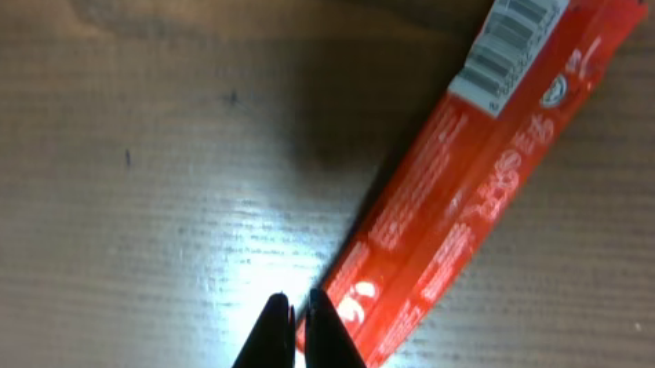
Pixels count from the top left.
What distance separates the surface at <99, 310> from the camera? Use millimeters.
Approx. 146 mm.

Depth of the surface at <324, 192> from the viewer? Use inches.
Approx. 5 in.

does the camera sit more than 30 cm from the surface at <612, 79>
Nope.

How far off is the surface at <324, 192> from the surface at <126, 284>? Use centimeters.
Approx. 7 cm.

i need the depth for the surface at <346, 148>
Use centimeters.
Approx. 13 cm.

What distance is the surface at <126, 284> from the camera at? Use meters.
Approx. 0.14 m.

